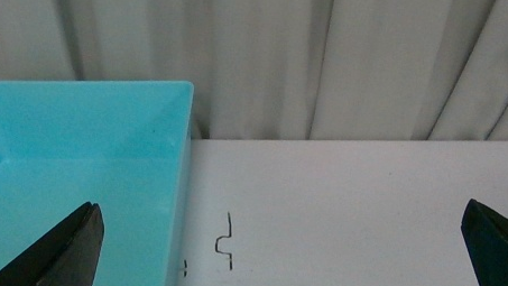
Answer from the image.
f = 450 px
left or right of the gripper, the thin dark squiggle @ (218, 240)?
left
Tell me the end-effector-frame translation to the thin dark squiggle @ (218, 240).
left by 2.5 cm, down by 24.8 cm, forward by 22.9 cm
